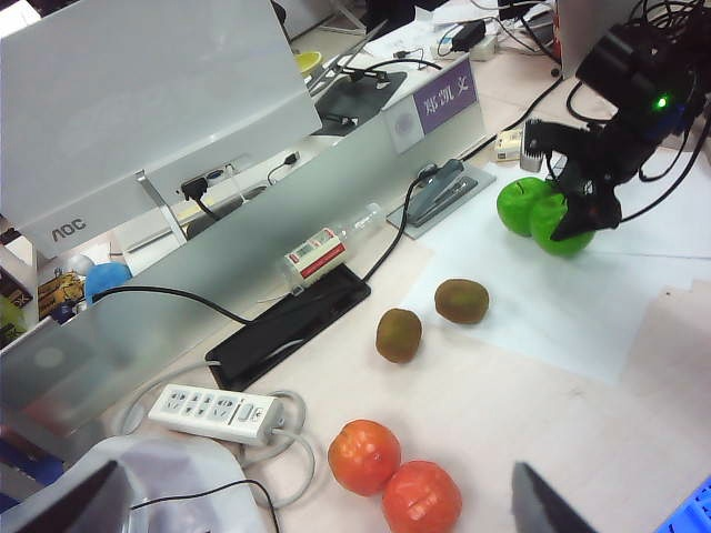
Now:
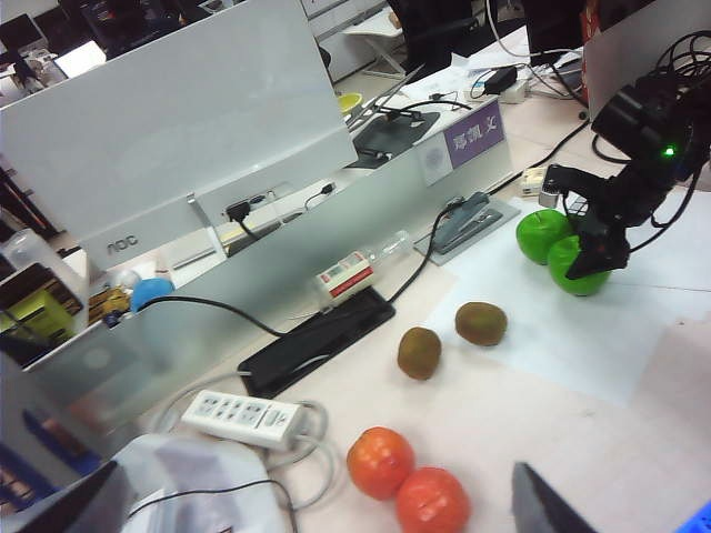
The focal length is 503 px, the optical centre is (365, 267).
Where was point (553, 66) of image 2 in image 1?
[523, 19]
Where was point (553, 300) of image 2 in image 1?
[536, 273]
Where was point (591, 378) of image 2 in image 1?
[578, 354]
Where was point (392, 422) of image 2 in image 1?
[374, 411]
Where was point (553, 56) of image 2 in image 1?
[522, 8]
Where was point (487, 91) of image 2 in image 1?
[454, 48]
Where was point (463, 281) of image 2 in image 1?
[441, 255]
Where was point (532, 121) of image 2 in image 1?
[504, 80]
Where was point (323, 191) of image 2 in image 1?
[287, 162]
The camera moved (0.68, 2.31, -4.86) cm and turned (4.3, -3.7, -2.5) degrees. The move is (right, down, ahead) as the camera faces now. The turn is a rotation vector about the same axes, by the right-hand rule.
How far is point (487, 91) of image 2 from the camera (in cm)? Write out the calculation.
Same point in image 1: (454, 48)
Lens distortion: small
With the camera's turn undone = (454, 48) rotated by (-4.3, 3.7, 2.5) degrees = (493, 94)
Shift in x = 493 - 487 = 6 px, too small to triangulate
Depth ≈ 120.3 cm
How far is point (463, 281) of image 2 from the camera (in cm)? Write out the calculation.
Same point in image 1: (441, 255)
Lens distortion: small
With the camera's turn undone = (441, 255) rotated by (-4.3, 3.7, 2.5) degrees = (474, 297)
Shift in y = 297 - 281 = 16 px
Pixels from centre = 297 - 267 = 30 px
Depth = (focal length * move down - pixels from centre * move ahead) / shift = (503 * 2.31 - 30 * (-4.86)) / 16 = (1161.93 - (-145.8)) / 16 = 1307.73 / 16 = 81.7 cm
